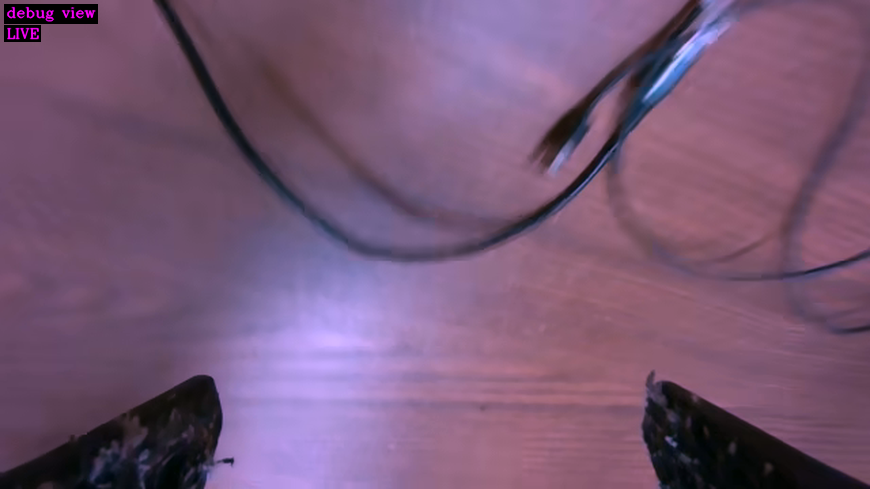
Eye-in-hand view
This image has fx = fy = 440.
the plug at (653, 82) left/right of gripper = Right
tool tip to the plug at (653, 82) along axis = 0.15 m
